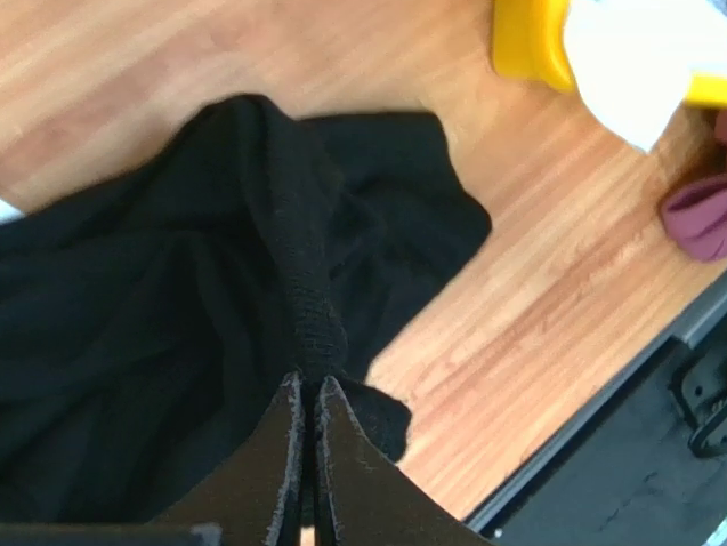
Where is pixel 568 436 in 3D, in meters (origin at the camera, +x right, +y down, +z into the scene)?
(0.114, 0.092, 0.421)

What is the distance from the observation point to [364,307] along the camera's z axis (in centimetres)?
32.6

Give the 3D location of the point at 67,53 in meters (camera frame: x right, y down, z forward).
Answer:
(-0.116, -0.086, 0.285)

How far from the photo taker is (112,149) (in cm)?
29.5

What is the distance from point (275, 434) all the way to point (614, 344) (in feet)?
1.146

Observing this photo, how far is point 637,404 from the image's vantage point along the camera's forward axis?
0.430 meters

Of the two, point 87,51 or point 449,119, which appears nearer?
point 87,51

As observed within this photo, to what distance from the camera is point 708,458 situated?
0.448 m

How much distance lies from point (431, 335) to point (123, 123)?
0.574 feet

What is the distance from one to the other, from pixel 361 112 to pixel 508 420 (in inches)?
7.04

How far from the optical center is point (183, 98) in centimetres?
30.6

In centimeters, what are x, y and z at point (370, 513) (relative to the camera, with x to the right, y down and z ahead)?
(0.1, 2.7, 8.1)

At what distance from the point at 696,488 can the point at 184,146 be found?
362mm

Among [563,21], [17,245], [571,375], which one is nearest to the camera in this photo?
[17,245]

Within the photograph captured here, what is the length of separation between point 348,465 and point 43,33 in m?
0.250

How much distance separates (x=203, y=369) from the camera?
29.4 centimetres

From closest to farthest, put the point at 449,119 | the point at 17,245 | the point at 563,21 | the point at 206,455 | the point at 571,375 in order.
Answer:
the point at 17,245 → the point at 206,455 → the point at 563,21 → the point at 449,119 → the point at 571,375

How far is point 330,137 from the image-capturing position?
0.321m

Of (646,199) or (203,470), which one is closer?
(203,470)

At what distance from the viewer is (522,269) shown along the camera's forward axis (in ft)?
1.281

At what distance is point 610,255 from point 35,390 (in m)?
0.301

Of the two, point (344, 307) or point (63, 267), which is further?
point (344, 307)

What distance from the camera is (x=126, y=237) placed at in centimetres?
28.0
